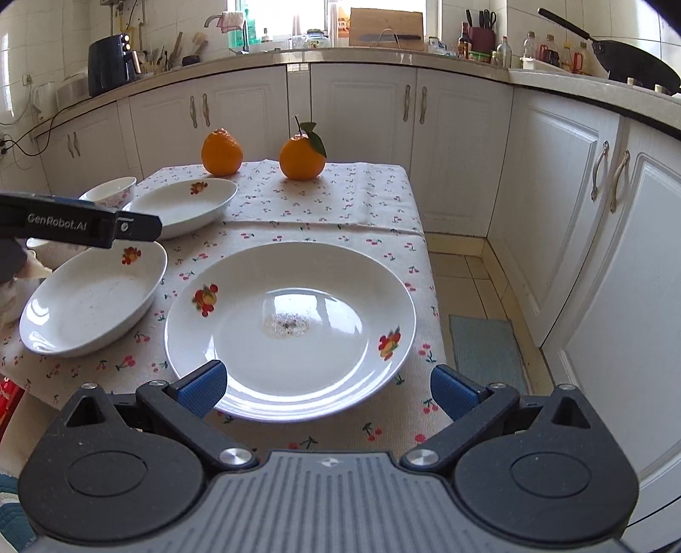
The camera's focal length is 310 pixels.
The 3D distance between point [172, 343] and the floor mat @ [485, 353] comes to 93 cm.
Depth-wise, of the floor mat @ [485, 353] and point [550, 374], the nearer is point [550, 374].
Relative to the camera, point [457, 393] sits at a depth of 10 cm.
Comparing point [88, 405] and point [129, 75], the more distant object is point [129, 75].
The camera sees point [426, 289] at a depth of 29 cm.
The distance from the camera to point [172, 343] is 20 cm.
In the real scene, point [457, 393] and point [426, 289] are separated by 20 cm, point to point.
